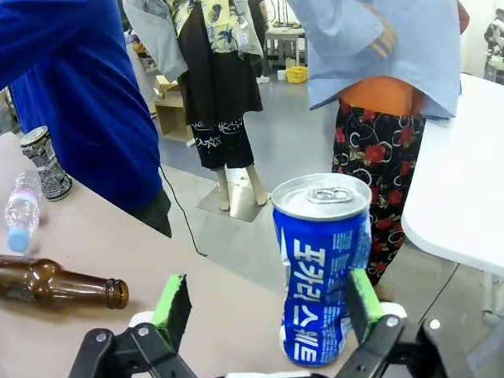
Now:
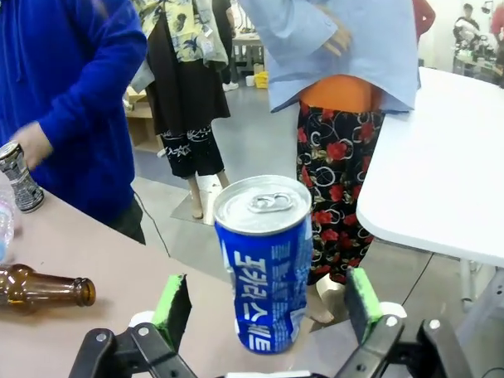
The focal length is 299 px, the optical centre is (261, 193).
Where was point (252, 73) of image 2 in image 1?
[284, 67]
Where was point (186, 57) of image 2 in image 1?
[220, 48]
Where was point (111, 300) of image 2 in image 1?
[144, 302]
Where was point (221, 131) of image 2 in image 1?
[252, 124]
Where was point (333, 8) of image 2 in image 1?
[379, 7]
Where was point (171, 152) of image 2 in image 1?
[201, 142]
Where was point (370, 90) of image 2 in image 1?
[412, 94]
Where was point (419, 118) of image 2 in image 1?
[459, 125]
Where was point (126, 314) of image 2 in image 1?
hidden
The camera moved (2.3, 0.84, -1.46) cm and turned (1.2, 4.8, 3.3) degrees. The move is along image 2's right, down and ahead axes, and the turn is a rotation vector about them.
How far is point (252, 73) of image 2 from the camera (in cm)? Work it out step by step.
In image 1: (284, 67)
Lens distortion: too large to triangulate
Estimated depth ≈ 466.6 cm
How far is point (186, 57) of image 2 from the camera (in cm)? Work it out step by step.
In image 1: (220, 48)
Lens distortion: too large to triangulate
Estimated depth ≈ 128.1 cm
